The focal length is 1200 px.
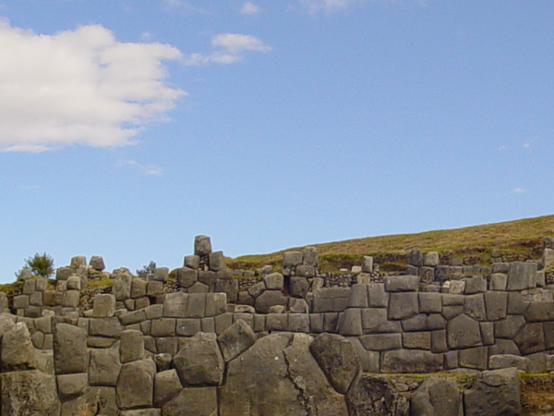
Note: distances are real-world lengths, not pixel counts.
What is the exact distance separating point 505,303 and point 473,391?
27.9 feet

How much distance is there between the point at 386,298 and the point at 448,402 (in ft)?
31.8

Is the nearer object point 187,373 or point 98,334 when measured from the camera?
point 187,373

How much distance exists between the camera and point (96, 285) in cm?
3961

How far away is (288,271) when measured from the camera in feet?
99.6

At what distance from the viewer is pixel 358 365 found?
15619 millimetres

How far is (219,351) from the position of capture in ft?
51.8

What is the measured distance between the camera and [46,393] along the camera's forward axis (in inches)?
630

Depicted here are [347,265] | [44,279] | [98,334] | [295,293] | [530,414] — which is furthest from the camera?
[347,265]

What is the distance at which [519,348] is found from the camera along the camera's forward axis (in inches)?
898

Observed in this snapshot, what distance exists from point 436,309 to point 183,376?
30.4 ft

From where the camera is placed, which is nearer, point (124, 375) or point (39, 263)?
point (124, 375)

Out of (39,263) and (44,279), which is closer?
(44,279)

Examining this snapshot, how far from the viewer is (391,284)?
24692 mm

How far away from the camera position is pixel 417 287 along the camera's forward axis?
24571 mm

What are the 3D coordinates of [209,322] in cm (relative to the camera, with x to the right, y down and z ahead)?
(-160, 271, 2873)

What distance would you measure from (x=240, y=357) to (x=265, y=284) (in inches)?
570

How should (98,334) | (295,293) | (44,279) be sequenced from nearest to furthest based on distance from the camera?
1. (98,334)
2. (295,293)
3. (44,279)

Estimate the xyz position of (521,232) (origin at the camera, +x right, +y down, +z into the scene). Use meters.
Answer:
(11.72, 1.17, 57.00)

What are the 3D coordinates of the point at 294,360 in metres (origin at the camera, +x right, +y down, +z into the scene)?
(0.22, 1.97, 15.50)

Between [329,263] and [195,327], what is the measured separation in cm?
1972

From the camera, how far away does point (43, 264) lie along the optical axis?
176ft

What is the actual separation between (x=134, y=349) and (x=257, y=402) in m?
2.50
